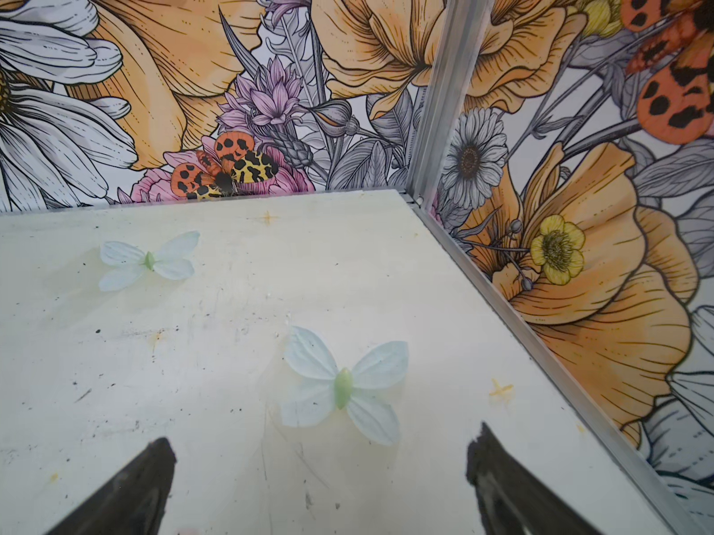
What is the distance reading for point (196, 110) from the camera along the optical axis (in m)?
0.36

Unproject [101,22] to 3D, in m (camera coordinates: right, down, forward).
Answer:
(-0.263, -0.236, 0.287)

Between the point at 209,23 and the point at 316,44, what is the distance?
0.12 m

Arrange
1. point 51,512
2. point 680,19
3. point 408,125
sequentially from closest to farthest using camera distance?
point 51,512
point 680,19
point 408,125

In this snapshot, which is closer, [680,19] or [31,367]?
[31,367]

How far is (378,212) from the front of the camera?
412 mm

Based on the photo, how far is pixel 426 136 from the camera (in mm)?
470

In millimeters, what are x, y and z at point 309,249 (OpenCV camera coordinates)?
(-57, -18, 340)

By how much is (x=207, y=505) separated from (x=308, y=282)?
18.7cm

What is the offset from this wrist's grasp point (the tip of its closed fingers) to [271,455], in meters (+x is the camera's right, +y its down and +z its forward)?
(-0.044, 0.060, 0.092)

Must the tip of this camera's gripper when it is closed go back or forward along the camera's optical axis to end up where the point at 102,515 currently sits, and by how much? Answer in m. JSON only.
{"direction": "back", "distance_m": 0.036}

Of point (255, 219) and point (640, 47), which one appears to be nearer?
point (640, 47)

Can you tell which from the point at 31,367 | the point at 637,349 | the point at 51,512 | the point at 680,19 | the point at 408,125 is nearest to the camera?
the point at 51,512

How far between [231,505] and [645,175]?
1.177ft

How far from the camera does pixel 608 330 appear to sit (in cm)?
28.7

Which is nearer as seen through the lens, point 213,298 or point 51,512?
point 51,512

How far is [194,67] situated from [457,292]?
1.245 feet

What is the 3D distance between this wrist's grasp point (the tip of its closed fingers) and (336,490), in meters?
0.11

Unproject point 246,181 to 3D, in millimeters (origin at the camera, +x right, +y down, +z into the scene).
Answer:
(-168, -120, 438)

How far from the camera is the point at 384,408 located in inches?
8.57

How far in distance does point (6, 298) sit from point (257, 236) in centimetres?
23.7

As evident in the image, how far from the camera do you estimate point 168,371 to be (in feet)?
0.69

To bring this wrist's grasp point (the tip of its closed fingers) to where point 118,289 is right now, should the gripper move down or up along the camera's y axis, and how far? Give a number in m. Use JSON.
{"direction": "up", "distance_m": 0.035}

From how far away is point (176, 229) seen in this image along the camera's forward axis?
0.34 metres

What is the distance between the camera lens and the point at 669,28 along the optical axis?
0.24 m

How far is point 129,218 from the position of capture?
0.34 meters

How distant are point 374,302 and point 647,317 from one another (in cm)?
21.2
